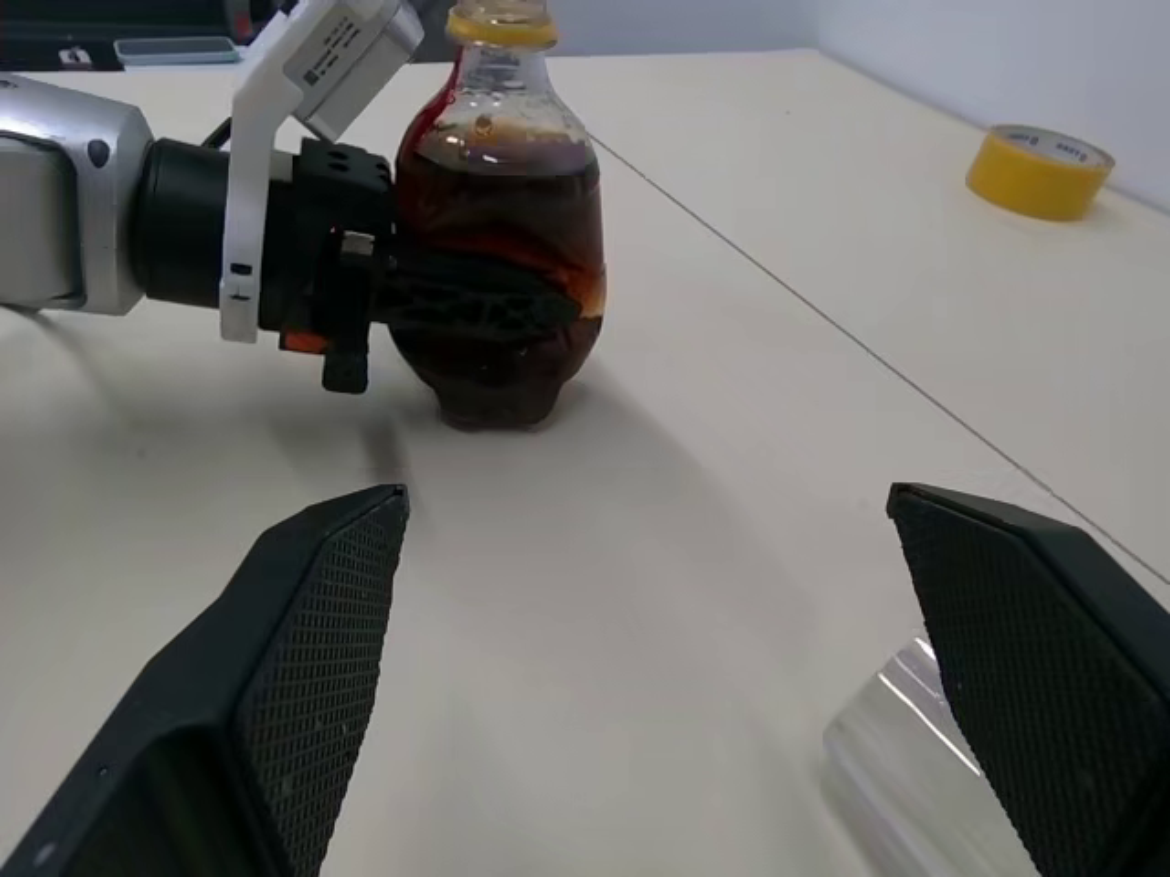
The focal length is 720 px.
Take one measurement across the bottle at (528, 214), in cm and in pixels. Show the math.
Real size ≈ 7.0 cm
Edges: (399, 214), (600, 214)
Size in the image = 600 - 399 = 201 px
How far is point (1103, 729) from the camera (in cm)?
6.2
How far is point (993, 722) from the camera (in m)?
0.077
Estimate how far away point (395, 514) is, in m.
0.097
